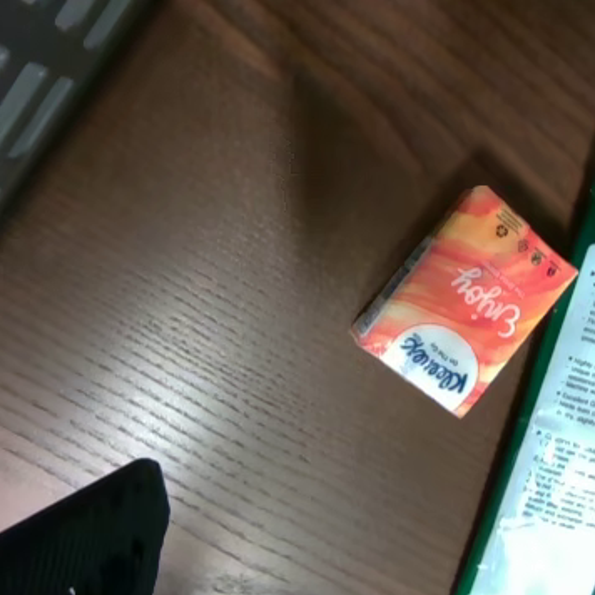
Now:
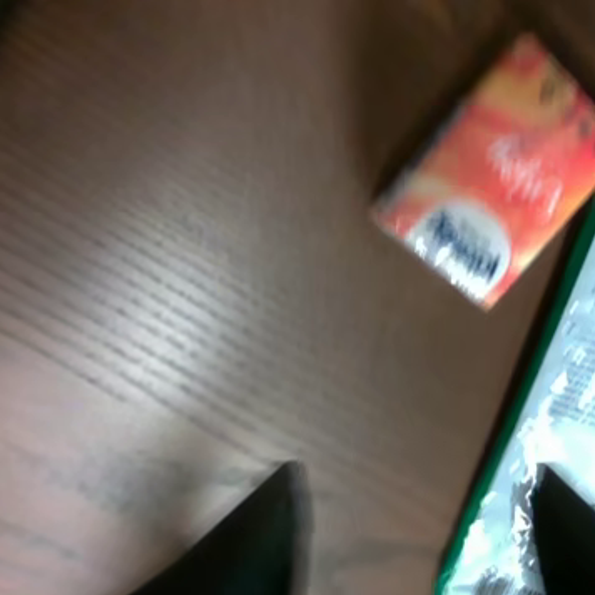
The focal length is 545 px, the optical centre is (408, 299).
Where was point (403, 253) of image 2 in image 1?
[381, 368]
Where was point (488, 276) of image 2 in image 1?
[459, 390]
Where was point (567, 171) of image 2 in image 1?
[524, 296]
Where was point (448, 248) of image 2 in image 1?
[421, 365]
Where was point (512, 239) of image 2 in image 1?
[478, 357]
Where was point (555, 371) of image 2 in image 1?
[527, 473]
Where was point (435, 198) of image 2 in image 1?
[407, 322]
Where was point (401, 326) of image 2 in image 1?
[383, 433]
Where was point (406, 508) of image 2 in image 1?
out of view
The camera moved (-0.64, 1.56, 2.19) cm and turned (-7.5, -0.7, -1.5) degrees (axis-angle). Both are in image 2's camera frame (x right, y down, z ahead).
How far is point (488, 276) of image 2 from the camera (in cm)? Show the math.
Same point in image 1: (459, 390)
Lens distortion: small
Without the rotation = (459, 390) rotated by (7.5, 0.7, 1.5) degrees = (464, 319)
Shift in y = 319 − 276 = 43 px
Pixels from centre = 319 − 299 = 20 px
Depth = (focal length × move down − pixels from centre × move ahead) ÷ shift = (545 × 1.56 − 20 × 2.19) ÷ 43 = (850.2 − 43.8) ÷ 43 = 806.4 ÷ 43 = 18.8 cm
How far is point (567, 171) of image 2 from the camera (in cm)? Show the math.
Same point in image 1: (524, 296)
Lens distortion: small
Without the rotation = (524, 296) rotated by (7.5, 0.7, 1.5) degrees = (533, 227)
Shift in y = 227 − 171 = 56 px
Pixels from centre = 227 − 299 = -72 px
Depth = (focal length × move down − pixels from centre × move ahead) ÷ shift = (545 × 1.56 − (-72) × 2.19) ÷ 56 = (850.2 − (-157.68)) ÷ 56 = 1007.88 ÷ 56 = 18.0 cm
